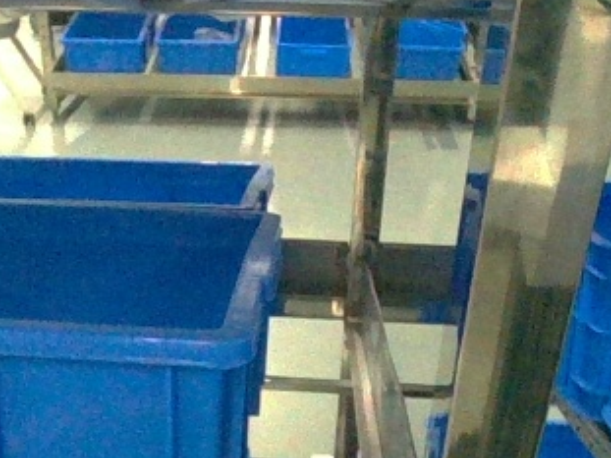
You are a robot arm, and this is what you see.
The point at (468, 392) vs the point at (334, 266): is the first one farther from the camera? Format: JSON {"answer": false}
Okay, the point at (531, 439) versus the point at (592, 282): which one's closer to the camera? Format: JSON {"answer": "point at (531, 439)"}
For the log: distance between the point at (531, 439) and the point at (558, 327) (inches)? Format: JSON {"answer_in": 2.1}
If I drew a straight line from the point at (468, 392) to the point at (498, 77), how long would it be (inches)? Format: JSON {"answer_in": 4.6}
